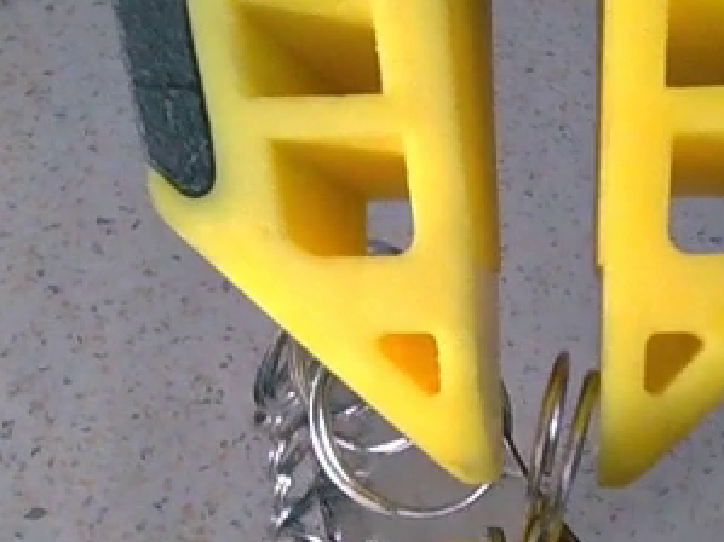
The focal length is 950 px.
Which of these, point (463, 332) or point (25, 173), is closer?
point (463, 332)

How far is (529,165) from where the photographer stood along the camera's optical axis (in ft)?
1.22

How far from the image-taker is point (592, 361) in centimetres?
32.6

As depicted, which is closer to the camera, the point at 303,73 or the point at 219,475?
the point at 303,73

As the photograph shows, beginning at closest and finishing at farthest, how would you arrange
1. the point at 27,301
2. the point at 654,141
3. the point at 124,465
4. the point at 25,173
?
the point at 654,141
the point at 124,465
the point at 27,301
the point at 25,173

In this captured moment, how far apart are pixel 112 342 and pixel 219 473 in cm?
5.5

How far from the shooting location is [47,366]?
30.5cm

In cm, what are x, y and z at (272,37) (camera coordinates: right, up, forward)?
(-0.7, 1.9, 7.9)

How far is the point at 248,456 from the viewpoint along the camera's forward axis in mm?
295

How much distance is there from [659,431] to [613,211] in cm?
2.0

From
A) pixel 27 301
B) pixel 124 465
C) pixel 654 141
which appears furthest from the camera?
pixel 27 301

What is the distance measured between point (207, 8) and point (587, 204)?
30.7 cm

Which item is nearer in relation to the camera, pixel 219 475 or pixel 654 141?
pixel 654 141

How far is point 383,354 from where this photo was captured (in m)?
0.08

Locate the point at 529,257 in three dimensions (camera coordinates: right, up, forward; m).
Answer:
(0.062, 0.005, 0.347)

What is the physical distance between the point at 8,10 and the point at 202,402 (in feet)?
0.60

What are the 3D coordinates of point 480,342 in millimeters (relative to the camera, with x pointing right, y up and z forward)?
(10, -6, 82)

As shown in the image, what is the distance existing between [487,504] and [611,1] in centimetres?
23.9

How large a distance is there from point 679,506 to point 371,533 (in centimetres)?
10.2

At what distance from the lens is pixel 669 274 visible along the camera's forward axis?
2.88 inches

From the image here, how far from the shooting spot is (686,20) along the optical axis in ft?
0.23

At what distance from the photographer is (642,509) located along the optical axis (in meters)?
0.30

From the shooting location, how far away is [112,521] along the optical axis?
0.921ft
